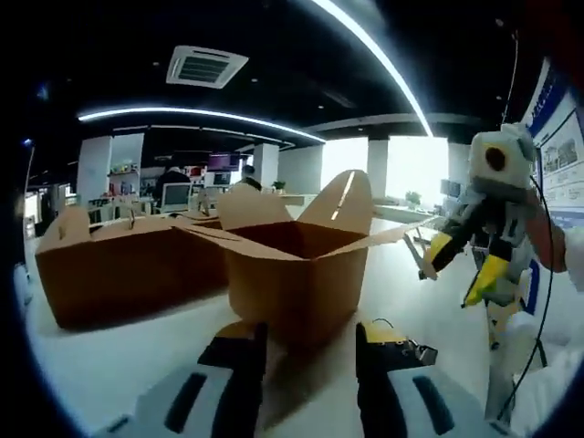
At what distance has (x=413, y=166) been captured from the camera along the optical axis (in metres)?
3.699

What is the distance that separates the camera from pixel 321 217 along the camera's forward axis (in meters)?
0.225

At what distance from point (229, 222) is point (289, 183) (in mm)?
5470

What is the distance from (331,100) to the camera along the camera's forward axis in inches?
119.25

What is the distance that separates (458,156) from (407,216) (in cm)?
278.7

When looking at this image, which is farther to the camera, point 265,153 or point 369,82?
point 265,153

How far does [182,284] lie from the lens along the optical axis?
0.177m

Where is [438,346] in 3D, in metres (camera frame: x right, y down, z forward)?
(0.120, 0.101, 0.122)

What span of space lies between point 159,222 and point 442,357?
30.6 cm

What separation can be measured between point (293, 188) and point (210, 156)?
113.24 inches

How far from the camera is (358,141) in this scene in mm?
4399

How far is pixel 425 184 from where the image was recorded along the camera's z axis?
359.5 centimetres

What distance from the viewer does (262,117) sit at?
3724 millimetres

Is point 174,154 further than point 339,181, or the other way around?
point 174,154

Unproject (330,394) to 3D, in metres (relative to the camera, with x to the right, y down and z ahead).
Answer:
(0.016, 0.102, 0.091)

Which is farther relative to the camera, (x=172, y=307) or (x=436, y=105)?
(x=436, y=105)

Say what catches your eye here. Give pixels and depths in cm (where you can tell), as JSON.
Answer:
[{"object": "white desk", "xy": [109, 365]}, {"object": "open paper box", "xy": [297, 283], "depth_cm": 11.4}]

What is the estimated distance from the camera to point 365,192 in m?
0.216
